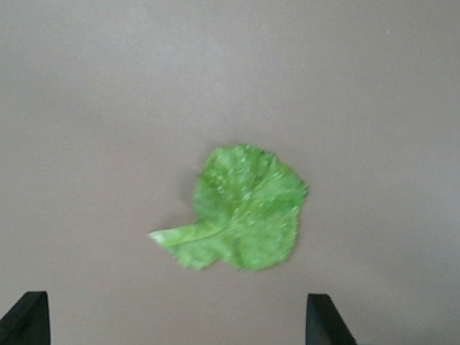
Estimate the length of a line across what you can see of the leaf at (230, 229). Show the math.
Real size ~ 14.0 cm
Opposite edges: (203, 267), (281, 162)
Size in pixels = sqrt((281 - 203)**2 + (267 - 162)**2) = 131 px
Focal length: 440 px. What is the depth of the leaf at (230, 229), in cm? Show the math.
Depth = focal length * real size / size in pixels = 440 * 14.0 / 131 = 47.0 cm
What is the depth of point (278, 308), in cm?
45.3
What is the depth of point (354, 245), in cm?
43.5
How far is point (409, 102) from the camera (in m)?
0.418
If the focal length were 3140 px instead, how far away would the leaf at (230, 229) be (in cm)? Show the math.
Depth = focal length * real size / size in pixels = 3140 * 14.0 / 131 = 335.6 cm
